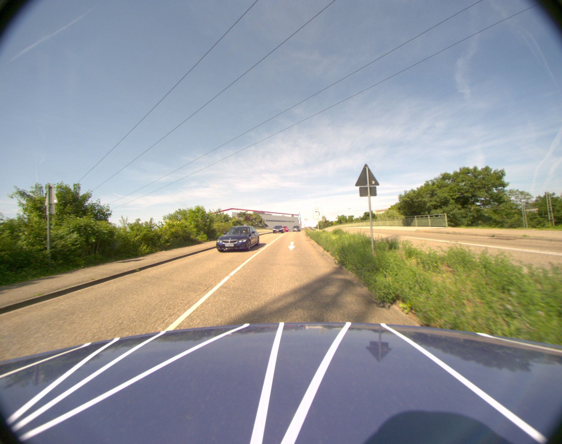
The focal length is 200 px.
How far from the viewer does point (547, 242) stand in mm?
8360

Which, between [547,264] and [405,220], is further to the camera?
[405,220]

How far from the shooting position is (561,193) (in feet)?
187

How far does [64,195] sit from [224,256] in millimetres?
15519

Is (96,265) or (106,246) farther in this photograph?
(106,246)

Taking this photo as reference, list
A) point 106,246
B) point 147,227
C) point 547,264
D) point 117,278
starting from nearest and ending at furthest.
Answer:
1. point 547,264
2. point 117,278
3. point 106,246
4. point 147,227

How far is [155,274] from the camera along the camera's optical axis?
6.92m

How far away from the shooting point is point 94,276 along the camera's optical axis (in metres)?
6.51

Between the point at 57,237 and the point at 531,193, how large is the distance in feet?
284

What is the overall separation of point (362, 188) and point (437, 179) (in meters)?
22.6

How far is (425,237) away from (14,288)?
17459 millimetres

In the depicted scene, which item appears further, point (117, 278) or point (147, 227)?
point (147, 227)

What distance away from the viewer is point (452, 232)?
44.2 feet

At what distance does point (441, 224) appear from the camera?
20.5 metres

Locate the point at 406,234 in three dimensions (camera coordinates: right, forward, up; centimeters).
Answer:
(939, 1491, -80)

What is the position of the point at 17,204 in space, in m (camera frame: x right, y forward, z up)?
(-19.79, 14.78, 1.48)

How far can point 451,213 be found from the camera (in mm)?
18869

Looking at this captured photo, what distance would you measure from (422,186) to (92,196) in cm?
3496

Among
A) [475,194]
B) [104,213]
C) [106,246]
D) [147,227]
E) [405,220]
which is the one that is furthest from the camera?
[405,220]

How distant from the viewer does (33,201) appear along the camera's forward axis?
14837mm

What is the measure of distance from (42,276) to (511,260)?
45.3 feet

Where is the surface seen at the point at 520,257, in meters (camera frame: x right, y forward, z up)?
(6.81, 5.62, -0.96)

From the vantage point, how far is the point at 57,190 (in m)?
15.0
